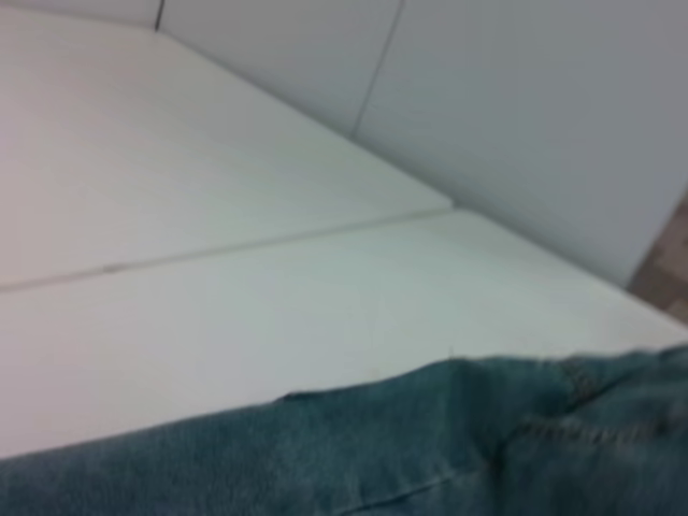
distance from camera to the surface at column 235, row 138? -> About 666 mm
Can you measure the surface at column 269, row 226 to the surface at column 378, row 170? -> About 266 mm
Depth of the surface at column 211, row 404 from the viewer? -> About 303 mm
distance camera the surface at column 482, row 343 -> About 448 mm
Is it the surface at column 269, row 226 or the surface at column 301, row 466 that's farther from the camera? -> The surface at column 269, row 226
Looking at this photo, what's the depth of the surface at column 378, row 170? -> About 737 mm
